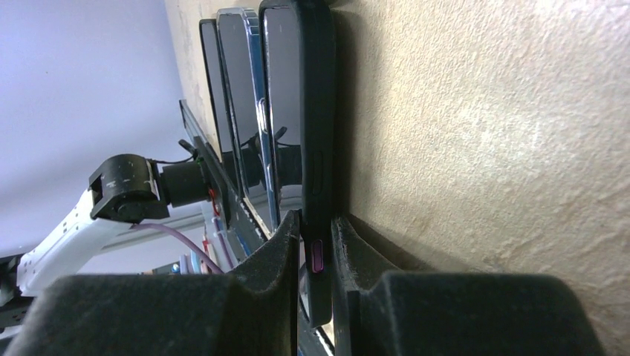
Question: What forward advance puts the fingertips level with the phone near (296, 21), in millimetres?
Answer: 29 millimetres.

